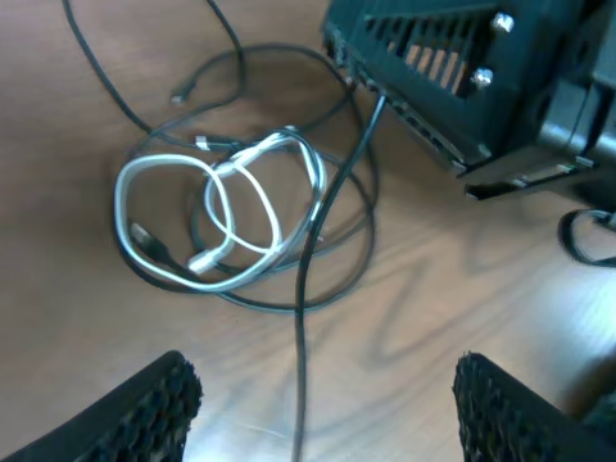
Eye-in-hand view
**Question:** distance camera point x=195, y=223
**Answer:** 32.8 cm.

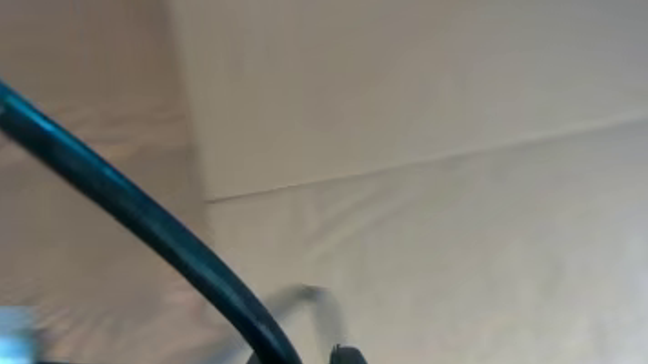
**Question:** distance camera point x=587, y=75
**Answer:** 73.9 cm.

